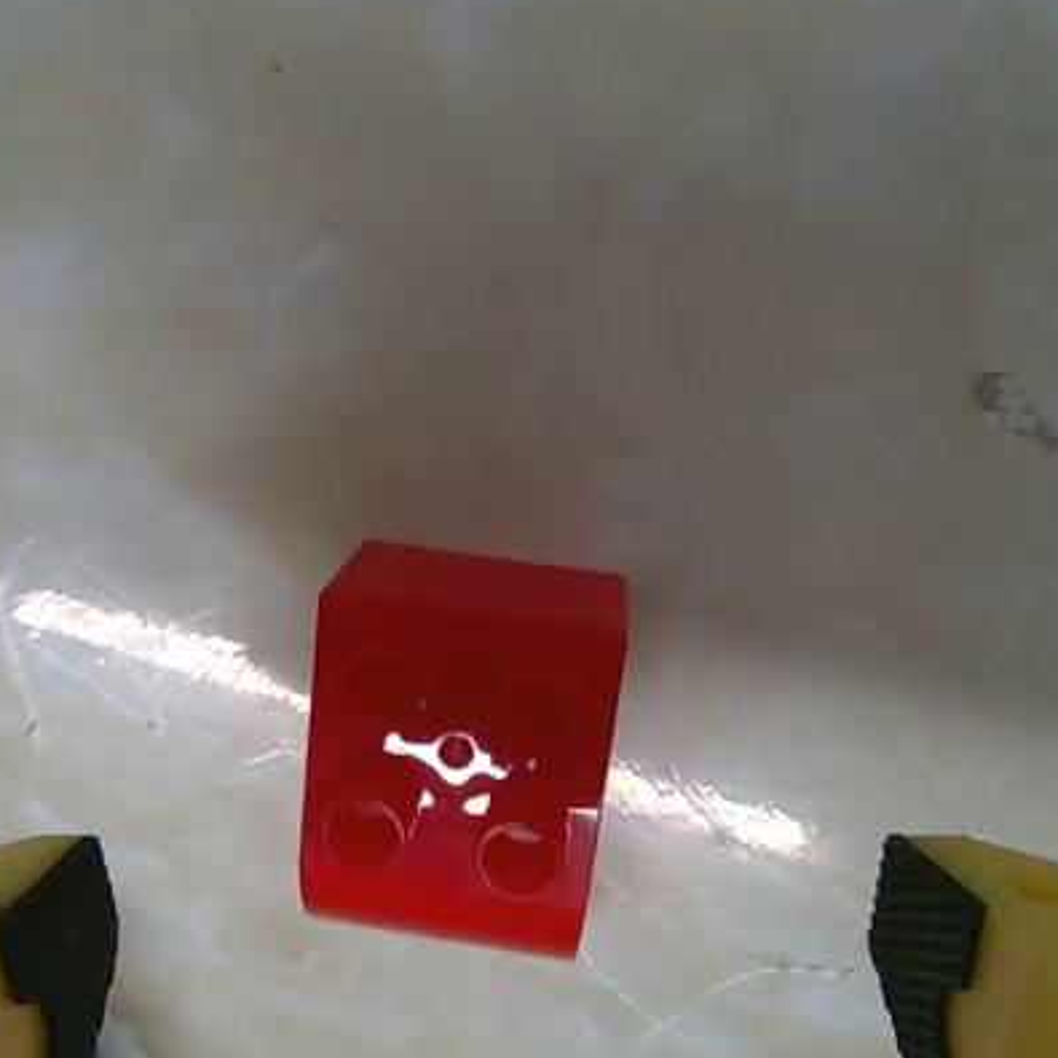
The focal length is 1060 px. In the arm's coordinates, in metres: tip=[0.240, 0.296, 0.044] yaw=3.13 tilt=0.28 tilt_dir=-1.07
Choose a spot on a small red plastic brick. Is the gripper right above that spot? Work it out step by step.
Small red plastic brick: at (464, 748)
Spot straight below the gripper: (517, 801)
Gap right in the picture ≈ -0.005 m
Gap up in the picture ≈ 0.006 m
Picture right, in the arm's axes = (cos(yaw), sin(yaw)) = (cos(3.13), sin(3.13)) = (-1.000, 0.012)
Picture up, in the arm's axes = (-sin(yaw), cos(yaw)) = (-0.012, -1.000)
Move = gap right × picture right + gap up × picture up = -0.005 × (-1.000, 0.012) + 0.006 × (-0.012, -1.000) = (0.005, -0.006) m
New position = tip + move = (0.240, 0.296) + (0.005, -0.006) = (0.245, 0.290) m
Length of the move = √(0.005² + (-0.006)²) = 0.008 m
Lined up (within 0.02 m)? 0.008 < 0.02, so yes
